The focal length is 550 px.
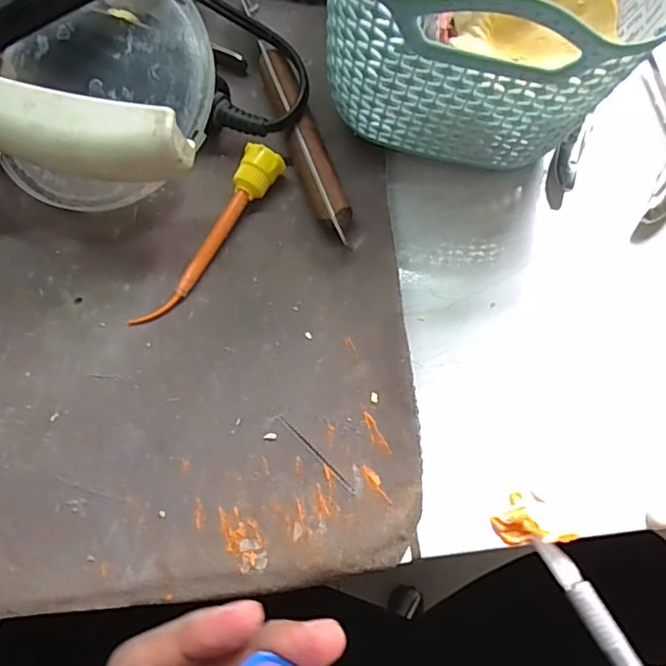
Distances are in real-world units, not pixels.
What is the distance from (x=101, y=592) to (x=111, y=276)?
119 mm

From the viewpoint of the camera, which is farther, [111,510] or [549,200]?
[549,200]

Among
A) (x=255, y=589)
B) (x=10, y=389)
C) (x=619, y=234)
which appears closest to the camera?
(x=255, y=589)

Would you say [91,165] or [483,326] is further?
[483,326]

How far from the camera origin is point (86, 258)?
0.229m

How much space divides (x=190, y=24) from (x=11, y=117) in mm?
80

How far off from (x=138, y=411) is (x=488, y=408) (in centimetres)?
13.3

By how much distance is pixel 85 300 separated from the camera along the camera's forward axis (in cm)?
22.3

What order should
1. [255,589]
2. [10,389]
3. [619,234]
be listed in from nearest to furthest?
[255,589] < [10,389] < [619,234]

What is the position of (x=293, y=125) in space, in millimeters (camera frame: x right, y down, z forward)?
(-17, -88, 233)

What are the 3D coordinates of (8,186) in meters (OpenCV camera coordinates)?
(-0.140, -0.064, 0.238)

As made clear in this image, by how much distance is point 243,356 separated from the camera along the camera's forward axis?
0.705ft

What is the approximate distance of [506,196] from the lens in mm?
241

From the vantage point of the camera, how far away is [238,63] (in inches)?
10.09

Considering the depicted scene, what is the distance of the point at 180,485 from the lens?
19.8 centimetres

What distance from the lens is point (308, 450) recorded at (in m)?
0.201

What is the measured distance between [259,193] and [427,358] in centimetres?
9.8

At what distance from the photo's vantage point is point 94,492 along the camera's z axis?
0.197m

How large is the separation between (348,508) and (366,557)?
0.057 feet

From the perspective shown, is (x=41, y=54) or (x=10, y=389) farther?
(x=41, y=54)

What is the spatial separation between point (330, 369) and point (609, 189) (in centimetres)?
14.9

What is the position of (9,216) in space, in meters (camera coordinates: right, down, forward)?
(-0.138, -0.049, 0.235)

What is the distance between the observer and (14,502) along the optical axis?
0.196 metres
